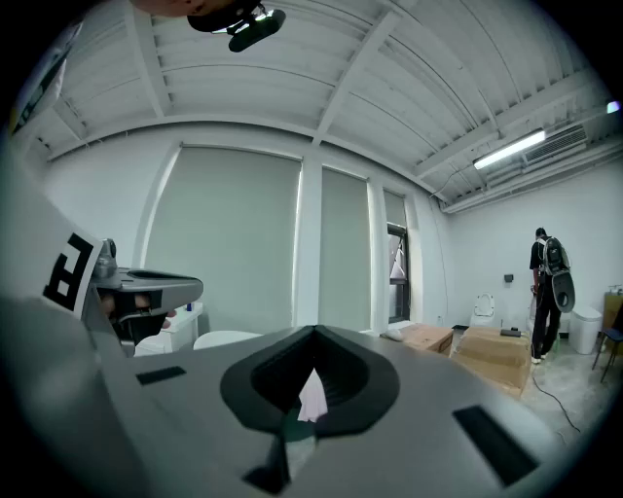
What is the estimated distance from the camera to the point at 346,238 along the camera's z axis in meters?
1.763

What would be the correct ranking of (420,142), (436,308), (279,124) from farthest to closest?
(436,308), (420,142), (279,124)

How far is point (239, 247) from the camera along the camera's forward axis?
1341 mm

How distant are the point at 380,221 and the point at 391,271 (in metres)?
0.881

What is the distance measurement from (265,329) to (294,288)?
502 mm

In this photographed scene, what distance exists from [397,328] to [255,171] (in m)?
2.719

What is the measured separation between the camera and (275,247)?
4.822 feet

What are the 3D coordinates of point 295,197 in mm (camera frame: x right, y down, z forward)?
(-225, -643, 1626)

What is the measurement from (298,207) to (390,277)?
5.653 ft

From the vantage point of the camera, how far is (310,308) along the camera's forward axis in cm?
133.5

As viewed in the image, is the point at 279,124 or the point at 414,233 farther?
the point at 414,233

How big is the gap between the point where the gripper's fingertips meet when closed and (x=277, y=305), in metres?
1.410

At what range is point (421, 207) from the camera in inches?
86.30

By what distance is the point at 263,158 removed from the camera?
5.099 feet

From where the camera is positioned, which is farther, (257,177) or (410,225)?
(410,225)

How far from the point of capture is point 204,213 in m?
1.252

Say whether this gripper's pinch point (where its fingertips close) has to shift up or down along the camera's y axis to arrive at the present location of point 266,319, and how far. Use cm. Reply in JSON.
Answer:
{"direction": "down", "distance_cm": 59.4}

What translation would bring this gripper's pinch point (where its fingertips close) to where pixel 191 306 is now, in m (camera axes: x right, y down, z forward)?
(-0.975, 0.372, 0.817)

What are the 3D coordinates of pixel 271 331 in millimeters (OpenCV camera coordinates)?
(-433, 771, 1321)

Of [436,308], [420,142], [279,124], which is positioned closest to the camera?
[279,124]

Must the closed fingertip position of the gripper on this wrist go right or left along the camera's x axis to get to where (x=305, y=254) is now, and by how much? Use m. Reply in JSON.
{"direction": "left", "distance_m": 0.086}

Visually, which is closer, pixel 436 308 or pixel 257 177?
pixel 257 177

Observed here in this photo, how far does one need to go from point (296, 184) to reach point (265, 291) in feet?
4.148

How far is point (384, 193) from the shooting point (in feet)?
7.159

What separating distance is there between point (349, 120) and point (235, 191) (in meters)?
1.589

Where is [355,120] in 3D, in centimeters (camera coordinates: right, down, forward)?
(49.3, -161.2, 137.3)

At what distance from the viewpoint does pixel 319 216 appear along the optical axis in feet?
4.996
